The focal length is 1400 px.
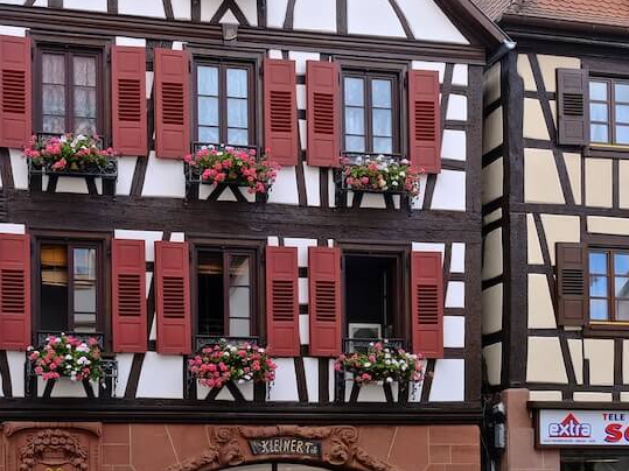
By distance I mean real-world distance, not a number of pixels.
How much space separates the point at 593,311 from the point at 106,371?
294 inches

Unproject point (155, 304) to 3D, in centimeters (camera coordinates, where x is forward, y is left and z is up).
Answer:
(1870, 213, -93)

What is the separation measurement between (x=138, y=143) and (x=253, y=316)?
115 inches

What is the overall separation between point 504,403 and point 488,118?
14.3 feet

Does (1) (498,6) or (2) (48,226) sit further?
(1) (498,6)

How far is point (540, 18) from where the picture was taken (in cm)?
2103

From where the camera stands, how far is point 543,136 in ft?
69.3

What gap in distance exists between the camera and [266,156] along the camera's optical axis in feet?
63.6

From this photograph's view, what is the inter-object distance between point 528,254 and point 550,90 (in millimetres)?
2503

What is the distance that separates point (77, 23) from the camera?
61.4ft

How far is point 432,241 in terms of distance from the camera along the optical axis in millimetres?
20433

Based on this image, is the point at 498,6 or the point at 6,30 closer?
the point at 6,30

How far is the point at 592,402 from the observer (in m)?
20.7

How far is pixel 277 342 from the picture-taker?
63.2 feet

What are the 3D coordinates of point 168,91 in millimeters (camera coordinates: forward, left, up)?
(18916, 1979, 1961)

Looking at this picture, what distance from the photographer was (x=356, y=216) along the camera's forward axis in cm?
2001

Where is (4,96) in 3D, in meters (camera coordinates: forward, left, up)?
(18.09, 4.07, 1.84)

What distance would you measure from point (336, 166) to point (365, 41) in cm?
190

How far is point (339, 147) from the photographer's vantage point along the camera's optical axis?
19910 millimetres

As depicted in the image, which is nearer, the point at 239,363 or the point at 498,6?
the point at 239,363

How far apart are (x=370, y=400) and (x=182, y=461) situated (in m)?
2.87
